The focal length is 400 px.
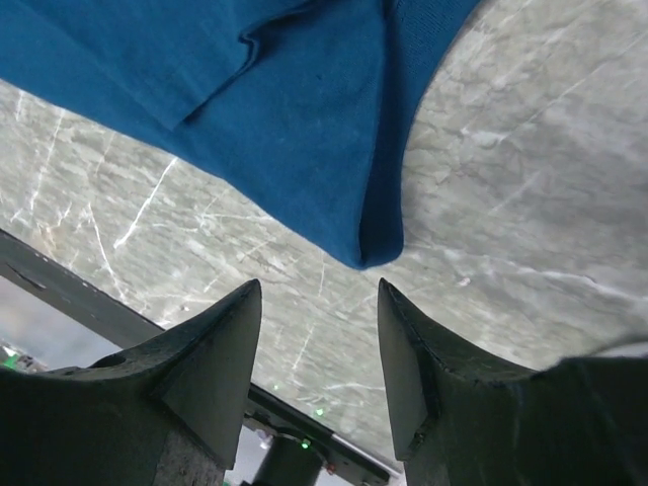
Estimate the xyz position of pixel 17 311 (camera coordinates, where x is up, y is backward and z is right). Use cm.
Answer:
(-10.9, -61.1, -48.8)

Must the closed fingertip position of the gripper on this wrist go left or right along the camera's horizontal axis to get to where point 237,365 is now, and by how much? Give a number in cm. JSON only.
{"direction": "left", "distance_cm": 2.2}

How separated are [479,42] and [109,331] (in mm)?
515

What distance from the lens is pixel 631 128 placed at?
138 mm

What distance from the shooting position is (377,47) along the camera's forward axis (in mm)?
145

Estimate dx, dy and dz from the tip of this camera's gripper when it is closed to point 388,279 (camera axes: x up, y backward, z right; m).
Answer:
(-0.005, -0.088, 0.039)

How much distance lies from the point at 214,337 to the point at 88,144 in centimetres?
24.2

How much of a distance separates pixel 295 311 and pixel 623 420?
0.276 m

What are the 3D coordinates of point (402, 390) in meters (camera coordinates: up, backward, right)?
(-0.035, -0.094, 0.017)

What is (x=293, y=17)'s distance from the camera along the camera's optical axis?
0.489 ft

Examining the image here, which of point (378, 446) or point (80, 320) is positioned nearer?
point (378, 446)

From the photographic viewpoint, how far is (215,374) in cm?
9.2

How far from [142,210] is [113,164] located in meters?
0.039

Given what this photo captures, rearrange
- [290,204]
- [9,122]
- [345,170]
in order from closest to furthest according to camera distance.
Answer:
[345,170], [290,204], [9,122]

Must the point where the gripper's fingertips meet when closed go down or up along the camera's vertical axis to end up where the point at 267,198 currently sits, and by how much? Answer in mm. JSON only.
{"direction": "up", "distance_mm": 41}

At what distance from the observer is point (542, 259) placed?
0.609ft

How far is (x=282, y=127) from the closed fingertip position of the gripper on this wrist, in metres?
0.081

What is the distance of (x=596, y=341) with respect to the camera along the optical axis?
0.667 feet

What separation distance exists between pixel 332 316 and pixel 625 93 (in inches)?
8.17

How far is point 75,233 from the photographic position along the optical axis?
1.198ft

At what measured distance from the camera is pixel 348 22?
144mm

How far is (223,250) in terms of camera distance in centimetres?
28.5

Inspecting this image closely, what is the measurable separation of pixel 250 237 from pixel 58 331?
1.657ft

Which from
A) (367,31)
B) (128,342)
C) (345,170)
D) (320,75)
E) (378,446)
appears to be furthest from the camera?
(128,342)

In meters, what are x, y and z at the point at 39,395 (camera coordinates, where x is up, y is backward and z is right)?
(-0.017, -0.043, -0.032)

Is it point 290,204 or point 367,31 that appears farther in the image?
point 290,204

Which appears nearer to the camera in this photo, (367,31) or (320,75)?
(367,31)
